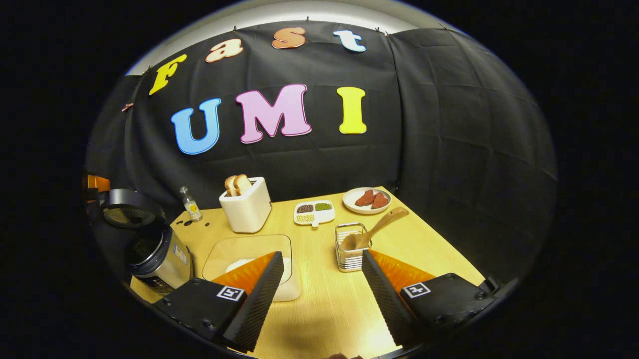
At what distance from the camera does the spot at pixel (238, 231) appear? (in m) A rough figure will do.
By my estimate, the spot at pixel (238, 231) is 0.54 m from the camera.

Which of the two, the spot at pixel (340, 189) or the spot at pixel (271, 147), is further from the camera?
Between the spot at pixel (340, 189) and the spot at pixel (271, 147), the object deeper in the scene is the spot at pixel (340, 189).

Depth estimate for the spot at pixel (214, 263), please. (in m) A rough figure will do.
The range from the camera to the spot at pixel (214, 263) is 0.29 m.

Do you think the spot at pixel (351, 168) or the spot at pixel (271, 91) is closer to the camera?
Out of the spot at pixel (351, 168) and the spot at pixel (271, 91), closest to the camera is the spot at pixel (271, 91).

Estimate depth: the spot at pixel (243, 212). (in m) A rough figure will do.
In camera coordinates, the spot at pixel (243, 212) has a depth of 0.50 m.

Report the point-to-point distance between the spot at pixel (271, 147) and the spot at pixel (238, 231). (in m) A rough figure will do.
The distance separating the spot at pixel (271, 147) and the spot at pixel (238, 231) is roughly 0.49 m.

